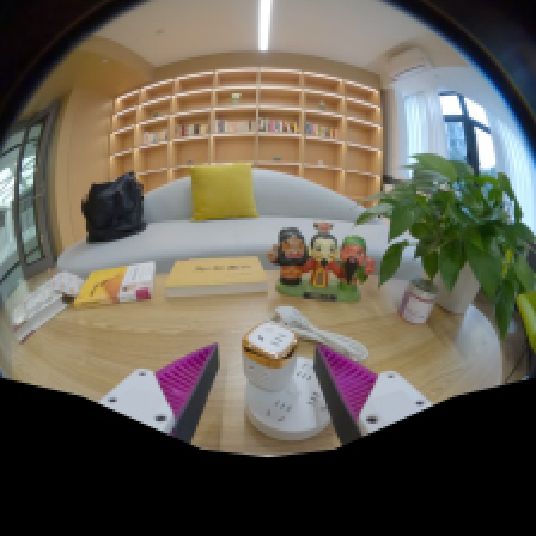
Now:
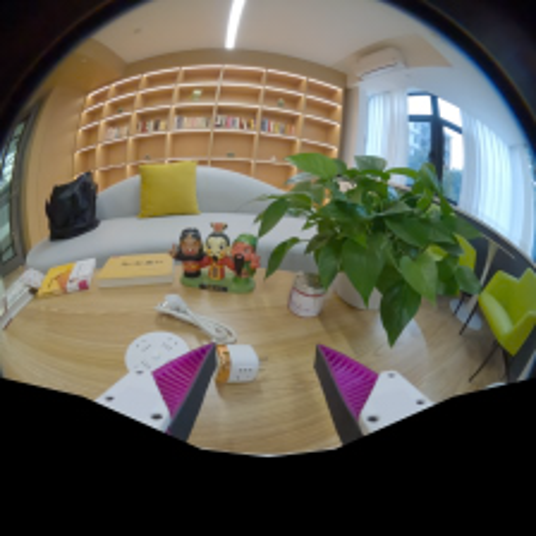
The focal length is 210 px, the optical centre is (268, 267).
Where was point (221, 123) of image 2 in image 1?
[264, 127]
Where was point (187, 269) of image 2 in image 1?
[287, 275]
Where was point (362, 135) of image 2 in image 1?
[403, 137]
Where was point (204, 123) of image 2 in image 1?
[247, 127]
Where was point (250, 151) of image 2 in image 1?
[296, 156]
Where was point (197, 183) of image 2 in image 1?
[254, 185]
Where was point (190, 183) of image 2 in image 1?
[247, 185]
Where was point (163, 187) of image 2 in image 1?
[219, 189]
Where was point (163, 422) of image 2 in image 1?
on the gripper
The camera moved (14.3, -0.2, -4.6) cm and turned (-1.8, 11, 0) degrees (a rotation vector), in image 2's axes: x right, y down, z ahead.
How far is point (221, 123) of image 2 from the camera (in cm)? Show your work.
Same point in image 1: (264, 127)
Lens distortion: too large to triangulate
Estimated depth ~ 218.2 cm
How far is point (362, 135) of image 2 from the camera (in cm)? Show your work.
Same point in image 1: (403, 137)
Lens distortion: too large to triangulate
Estimated depth ~ 232.0 cm
